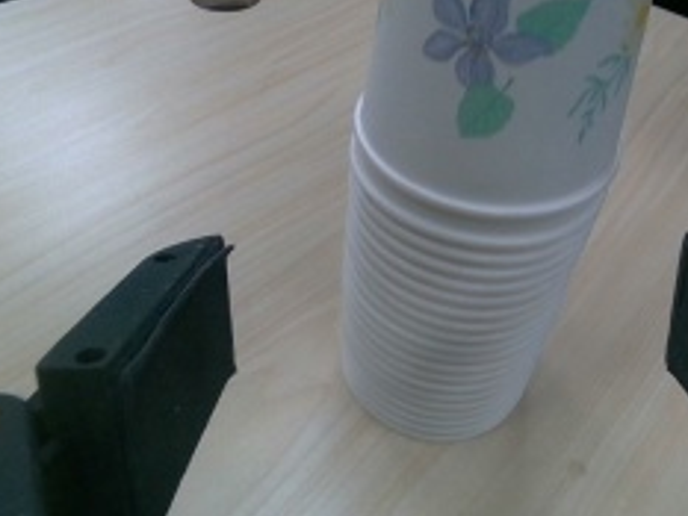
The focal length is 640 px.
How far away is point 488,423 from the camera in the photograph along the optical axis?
22.6cm

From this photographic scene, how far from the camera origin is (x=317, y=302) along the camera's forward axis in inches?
10.62

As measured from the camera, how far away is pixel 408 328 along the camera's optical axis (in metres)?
0.191

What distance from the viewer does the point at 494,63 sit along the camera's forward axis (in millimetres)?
129

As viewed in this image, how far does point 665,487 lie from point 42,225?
274mm

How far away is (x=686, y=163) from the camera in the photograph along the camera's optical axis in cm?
35.0

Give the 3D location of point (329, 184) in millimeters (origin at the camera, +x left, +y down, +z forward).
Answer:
(7, -37, 322)

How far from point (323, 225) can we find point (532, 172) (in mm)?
166

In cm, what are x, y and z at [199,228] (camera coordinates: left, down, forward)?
(6.5, -1.4, 29.7)

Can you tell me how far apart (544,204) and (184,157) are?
0.223m

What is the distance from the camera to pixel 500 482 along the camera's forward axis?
8.59 inches

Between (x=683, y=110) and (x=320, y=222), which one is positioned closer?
(x=320, y=222)

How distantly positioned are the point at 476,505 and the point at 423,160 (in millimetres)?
125

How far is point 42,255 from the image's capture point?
28.2cm

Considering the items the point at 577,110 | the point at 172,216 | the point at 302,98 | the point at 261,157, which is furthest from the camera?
the point at 302,98

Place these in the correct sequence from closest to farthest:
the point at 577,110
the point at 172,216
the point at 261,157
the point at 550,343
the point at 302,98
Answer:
the point at 577,110 → the point at 550,343 → the point at 172,216 → the point at 261,157 → the point at 302,98

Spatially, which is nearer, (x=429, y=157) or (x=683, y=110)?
(x=429, y=157)

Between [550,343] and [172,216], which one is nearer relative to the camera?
[550,343]

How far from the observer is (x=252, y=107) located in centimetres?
36.5

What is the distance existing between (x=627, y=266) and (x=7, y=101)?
0.334 meters

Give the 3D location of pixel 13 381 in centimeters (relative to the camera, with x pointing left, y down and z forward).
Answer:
(11.8, 4.4, 23.9)

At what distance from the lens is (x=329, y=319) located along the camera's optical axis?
26.3 cm

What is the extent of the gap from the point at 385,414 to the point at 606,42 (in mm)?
147
